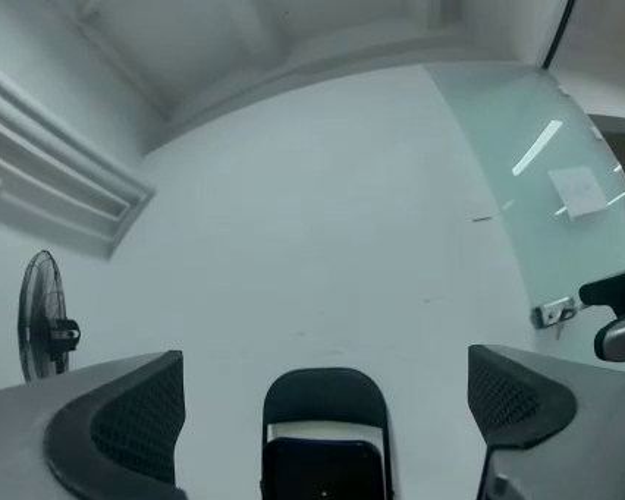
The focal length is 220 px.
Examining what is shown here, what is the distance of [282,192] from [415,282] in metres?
0.723

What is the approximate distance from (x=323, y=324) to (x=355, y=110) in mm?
1097

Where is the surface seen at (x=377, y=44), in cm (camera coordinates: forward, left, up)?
(138.6, -51.2, 170.6)

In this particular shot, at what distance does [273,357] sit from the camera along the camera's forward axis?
84.1cm

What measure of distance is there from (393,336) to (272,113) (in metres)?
1.413

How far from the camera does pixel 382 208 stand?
2.875 feet

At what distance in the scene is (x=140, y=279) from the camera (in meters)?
1.236

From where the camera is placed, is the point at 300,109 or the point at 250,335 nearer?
the point at 250,335

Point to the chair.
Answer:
(326, 487)

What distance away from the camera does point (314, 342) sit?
0.812 meters

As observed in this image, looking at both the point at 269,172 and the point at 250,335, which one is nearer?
the point at 250,335

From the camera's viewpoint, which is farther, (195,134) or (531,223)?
(195,134)

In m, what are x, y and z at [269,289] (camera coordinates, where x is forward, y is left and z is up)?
(0.933, 0.185, -0.169)

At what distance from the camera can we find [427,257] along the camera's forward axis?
0.766 meters

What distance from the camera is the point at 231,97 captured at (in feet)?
5.666

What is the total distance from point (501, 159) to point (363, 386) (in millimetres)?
1101

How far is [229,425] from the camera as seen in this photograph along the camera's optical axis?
0.805m

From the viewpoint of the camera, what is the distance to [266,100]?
53.06 inches
